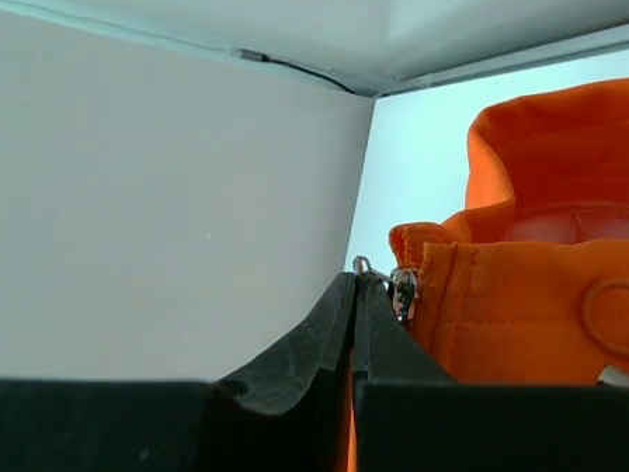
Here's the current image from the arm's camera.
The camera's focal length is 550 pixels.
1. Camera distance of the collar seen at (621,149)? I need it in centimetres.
About 21.5 centimetres
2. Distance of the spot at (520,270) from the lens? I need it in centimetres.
About 14.5 centimetres
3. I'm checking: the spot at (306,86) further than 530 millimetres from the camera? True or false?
True
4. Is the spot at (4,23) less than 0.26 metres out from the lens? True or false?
False
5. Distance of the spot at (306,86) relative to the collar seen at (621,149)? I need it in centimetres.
About 53.3 centimetres
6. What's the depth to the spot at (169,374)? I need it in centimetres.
About 72.9 centimetres
